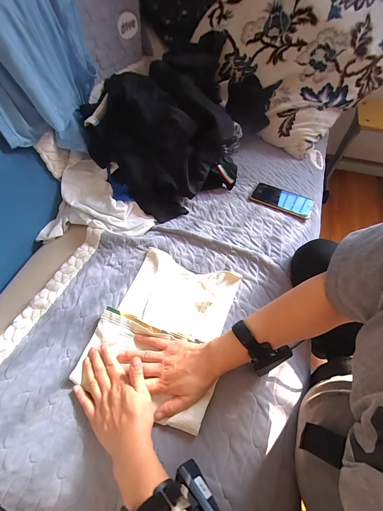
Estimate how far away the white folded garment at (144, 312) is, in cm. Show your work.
Edge pixels: (224, 270), (165, 425)
True span ~ 32.5 cm
Span in the image = sqrt((224 - 165)**2 + (425 - 270)**2) = 166 px
Focal length ~ 240 px
Depth = focal length * true span / span in the image = 240 * 32.5 / 166 = 47.0 cm
